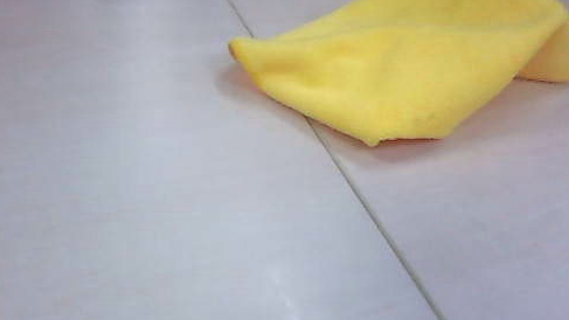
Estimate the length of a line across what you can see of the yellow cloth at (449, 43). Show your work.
Actual size ≈ 19.2 cm
Edge pixels: (291, 106), (557, 1)
Size in pixels = √((557 - 291)² + (106 - 1)²) = 286 px
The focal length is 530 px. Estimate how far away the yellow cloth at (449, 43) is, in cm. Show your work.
Depth = focal length × actual size / size in pixels = 530 × 19.2 / 286 = 35.6 cm
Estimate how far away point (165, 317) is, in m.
0.220
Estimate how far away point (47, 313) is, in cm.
21.4
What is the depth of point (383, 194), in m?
0.292
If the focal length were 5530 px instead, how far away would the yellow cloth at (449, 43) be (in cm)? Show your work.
Depth = focal length × actual size / size in pixels = 5530 × 19.2 / 286 = 371.2 cm
